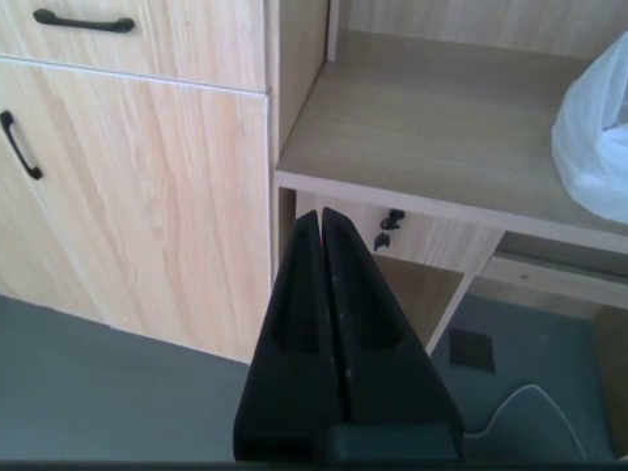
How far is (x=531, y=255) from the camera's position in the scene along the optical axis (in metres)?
0.612

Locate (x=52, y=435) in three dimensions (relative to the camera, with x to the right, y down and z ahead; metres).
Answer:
(-0.586, 0.449, 0.914)

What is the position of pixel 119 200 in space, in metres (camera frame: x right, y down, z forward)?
(-0.304, -0.054, 0.656)

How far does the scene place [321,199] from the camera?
58.4 cm

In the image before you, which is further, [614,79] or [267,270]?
[267,270]

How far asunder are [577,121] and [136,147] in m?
0.555

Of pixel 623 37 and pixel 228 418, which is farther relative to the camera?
pixel 228 418

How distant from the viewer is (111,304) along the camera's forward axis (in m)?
0.920

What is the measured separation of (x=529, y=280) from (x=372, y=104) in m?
0.341

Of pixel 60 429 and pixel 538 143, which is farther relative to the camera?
pixel 60 429

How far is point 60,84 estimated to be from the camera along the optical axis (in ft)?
1.698

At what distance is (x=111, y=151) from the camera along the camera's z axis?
0.582 meters

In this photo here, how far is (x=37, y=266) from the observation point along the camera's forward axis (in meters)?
0.874

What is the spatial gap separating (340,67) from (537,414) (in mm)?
897

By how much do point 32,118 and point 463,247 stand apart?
24.55 inches

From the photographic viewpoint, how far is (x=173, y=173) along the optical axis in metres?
0.590

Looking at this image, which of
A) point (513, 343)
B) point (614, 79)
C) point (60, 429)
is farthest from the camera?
point (513, 343)

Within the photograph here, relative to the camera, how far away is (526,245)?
608 mm

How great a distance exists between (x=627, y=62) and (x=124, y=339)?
1.108 meters

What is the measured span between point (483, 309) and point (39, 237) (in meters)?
1.086

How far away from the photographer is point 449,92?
70.9cm

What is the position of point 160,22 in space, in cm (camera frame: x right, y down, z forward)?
(-15.9, -22.1, 44.0)

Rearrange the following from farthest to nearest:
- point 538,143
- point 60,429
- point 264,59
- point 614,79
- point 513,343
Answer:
1. point 513,343
2. point 60,429
3. point 538,143
4. point 614,79
5. point 264,59
